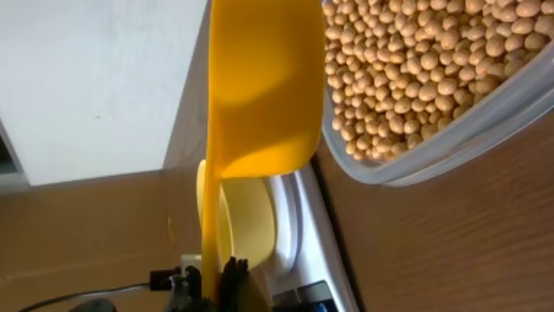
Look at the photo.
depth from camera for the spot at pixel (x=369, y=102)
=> Approx. 23.4 centimeters.
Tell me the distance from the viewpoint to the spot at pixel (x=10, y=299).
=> Approx. 103.0 centimeters.
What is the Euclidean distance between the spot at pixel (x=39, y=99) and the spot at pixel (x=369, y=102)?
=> Approx. 73.7 centimeters.
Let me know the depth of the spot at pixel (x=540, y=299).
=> Approx. 24.3 centimeters.
